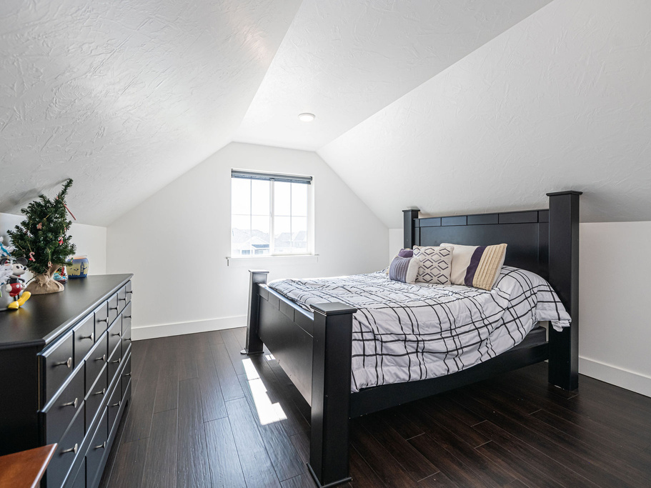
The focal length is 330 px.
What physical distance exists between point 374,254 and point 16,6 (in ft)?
15.1

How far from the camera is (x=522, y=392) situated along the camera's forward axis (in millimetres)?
2501

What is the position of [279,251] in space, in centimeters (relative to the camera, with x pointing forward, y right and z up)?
(449, -64, -11)

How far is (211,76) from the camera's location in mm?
1790

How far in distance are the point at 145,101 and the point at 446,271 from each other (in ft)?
8.57

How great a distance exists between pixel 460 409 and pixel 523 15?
7.93 ft

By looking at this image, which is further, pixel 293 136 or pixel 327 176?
pixel 327 176

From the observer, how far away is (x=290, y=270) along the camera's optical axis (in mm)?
4469

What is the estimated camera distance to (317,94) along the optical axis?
272cm

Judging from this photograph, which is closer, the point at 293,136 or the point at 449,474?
the point at 449,474

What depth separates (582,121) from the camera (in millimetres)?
2057

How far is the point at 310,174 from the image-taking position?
180 inches

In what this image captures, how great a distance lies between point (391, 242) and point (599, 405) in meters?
3.22

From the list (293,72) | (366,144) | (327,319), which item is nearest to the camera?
(327,319)

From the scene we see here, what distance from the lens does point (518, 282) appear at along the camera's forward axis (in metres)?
2.51

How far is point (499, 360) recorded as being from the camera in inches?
91.4

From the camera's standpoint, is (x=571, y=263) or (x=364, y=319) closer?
(x=364, y=319)

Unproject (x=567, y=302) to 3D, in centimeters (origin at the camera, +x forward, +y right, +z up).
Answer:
(257, 191, -46)

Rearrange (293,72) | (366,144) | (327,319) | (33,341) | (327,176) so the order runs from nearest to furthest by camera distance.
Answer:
1. (33,341)
2. (327,319)
3. (293,72)
4. (366,144)
5. (327,176)

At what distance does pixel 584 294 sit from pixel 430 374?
1.92 meters

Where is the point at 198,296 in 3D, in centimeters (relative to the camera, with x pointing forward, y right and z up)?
(396, -154, -63)

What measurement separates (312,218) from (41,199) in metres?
3.22

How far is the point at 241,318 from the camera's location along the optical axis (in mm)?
4158
